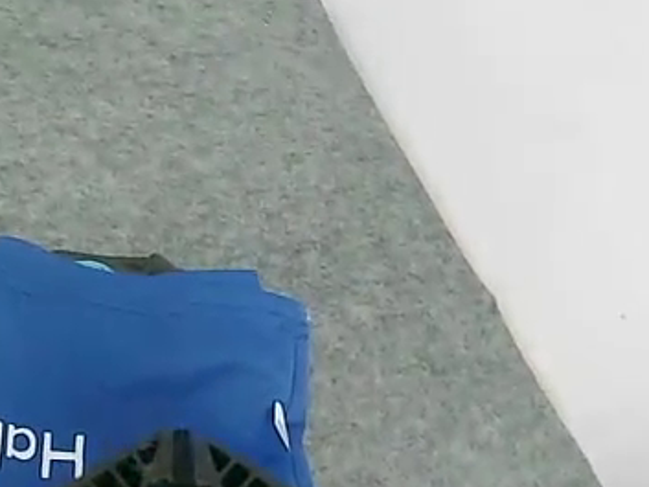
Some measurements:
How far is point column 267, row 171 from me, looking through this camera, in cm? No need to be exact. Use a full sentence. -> Seen from the camera, point column 267, row 171 lies at a depth of 56 cm.
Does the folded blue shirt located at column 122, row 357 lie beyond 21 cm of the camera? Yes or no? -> yes
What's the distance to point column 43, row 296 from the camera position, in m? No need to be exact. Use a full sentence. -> Point column 43, row 296 lies at roughly 0.35 m from the camera.
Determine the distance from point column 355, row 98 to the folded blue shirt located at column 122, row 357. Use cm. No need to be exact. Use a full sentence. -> The Euclidean distance from point column 355, row 98 to the folded blue shirt located at column 122, row 357 measures 36 cm.
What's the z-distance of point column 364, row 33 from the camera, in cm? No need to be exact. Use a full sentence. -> Looking through the camera, point column 364, row 33 is about 68 cm away.
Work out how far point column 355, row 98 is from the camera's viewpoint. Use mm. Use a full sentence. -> Point column 355, row 98 is at a depth of 658 mm.
